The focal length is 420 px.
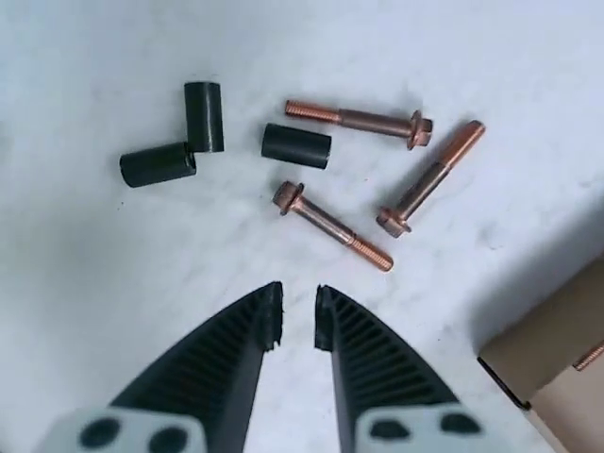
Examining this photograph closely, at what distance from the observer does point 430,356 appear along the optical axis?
24.3 cm

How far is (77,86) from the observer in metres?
0.212

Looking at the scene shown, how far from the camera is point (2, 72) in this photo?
21.0 centimetres

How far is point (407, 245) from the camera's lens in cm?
23.0

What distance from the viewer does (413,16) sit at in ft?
0.685

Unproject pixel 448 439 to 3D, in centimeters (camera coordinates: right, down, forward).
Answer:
(2.3, 3.5, 7.1)

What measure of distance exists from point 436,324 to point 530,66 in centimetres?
14.3

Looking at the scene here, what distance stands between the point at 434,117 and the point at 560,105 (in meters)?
0.064

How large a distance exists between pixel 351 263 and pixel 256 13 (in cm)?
13.5

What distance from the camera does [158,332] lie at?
0.780ft

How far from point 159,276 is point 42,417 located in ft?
0.365

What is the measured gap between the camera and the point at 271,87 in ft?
0.701

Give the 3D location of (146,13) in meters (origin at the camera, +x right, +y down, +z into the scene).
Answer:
(-0.080, -0.103, 0.207)

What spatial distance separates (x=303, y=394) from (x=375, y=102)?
0.168 m

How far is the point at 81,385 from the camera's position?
242mm

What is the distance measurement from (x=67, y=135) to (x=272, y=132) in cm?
10.6

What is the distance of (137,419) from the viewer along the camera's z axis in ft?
0.243

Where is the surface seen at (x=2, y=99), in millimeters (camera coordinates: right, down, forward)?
(-155, -64, 212)
